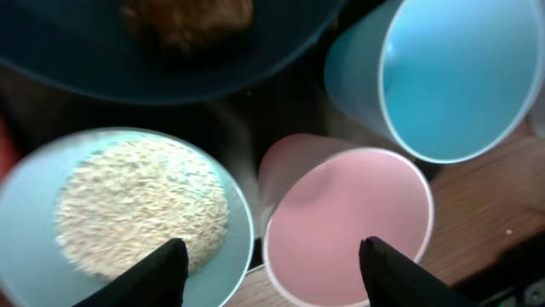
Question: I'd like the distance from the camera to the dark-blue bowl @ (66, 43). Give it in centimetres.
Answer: It's about 12.9 cm away.

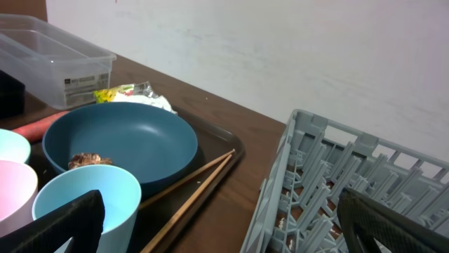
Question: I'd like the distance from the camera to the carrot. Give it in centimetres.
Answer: It's about 32.5 cm away.

